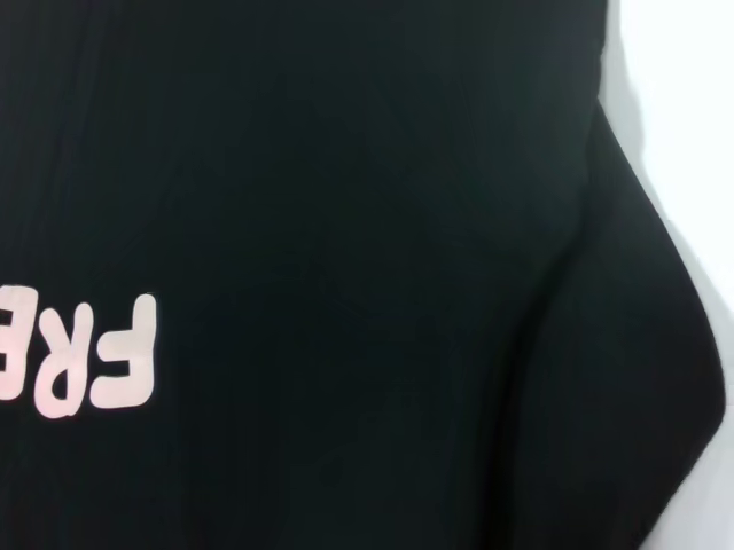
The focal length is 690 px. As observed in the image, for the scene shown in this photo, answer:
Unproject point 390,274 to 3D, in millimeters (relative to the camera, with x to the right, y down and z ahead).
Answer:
(6, -1, 259)

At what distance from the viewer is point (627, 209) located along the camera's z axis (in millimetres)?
231

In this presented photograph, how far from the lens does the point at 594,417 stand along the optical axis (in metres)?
0.216

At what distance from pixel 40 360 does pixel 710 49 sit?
0.994 feet

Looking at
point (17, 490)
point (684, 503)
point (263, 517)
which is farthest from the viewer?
point (17, 490)

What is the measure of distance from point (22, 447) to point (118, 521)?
0.068m

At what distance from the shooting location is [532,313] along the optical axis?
0.232 metres

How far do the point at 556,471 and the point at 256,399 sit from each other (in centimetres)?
11.5

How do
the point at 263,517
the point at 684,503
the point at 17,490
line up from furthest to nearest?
the point at 17,490 → the point at 263,517 → the point at 684,503

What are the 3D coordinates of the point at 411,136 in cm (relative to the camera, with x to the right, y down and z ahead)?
(1.5, -5.5, 27.3)

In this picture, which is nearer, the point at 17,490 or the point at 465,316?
the point at 465,316

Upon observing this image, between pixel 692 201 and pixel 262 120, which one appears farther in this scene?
pixel 262 120

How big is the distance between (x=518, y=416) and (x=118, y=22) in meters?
0.298

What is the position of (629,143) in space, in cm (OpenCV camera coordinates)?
(8.6, -4.5, 23.8)

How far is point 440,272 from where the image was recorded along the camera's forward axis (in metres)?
0.251

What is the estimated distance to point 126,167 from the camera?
0.337 metres

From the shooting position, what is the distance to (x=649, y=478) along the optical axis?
0.206 metres

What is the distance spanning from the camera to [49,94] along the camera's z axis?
14.99 inches

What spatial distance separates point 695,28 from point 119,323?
0.255 metres

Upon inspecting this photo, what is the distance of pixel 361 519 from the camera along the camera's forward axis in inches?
9.34

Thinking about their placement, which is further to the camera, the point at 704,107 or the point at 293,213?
the point at 293,213

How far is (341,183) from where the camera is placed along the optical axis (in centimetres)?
28.1

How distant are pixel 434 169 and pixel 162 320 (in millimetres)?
133
